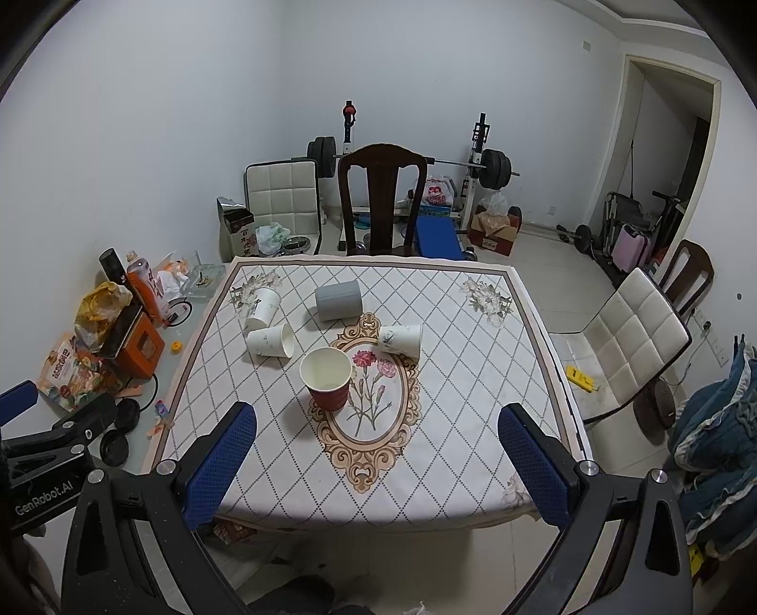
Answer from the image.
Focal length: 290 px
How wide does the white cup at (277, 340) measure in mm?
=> 59 millimeters
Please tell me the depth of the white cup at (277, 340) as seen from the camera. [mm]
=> 555 millimeters
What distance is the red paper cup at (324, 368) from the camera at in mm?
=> 486 millimeters
